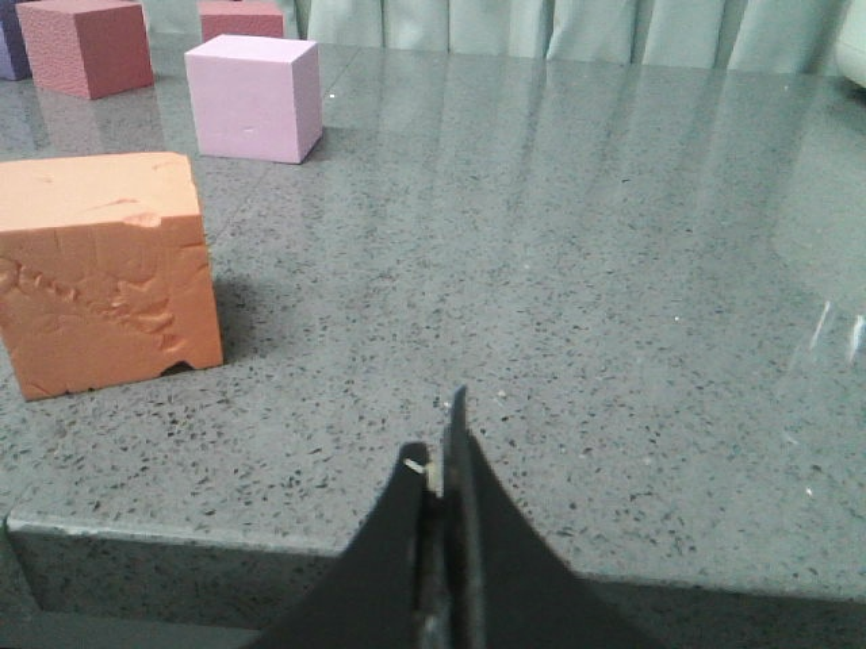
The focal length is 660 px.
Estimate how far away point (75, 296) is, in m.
0.204
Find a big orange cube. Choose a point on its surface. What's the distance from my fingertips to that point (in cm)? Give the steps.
Where the fingertips would meet: at (445, 491), depth ≈ 11.7 cm
Big orange cube: at (106, 290), depth ≈ 20.6 cm
Forward = object depth - fingertip depth = 20.6 - 11.7 = 8.9 cm
Right of the fingertips ≈ -10.2 cm
Down from the fingertips ≈ -3.8 cm
Distance = √(forward² + right² + down²) = √(8.9² + (-10.2)² + (-3.8)²) = 14.1 cm
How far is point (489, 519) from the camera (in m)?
0.085
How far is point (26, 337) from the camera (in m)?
0.205
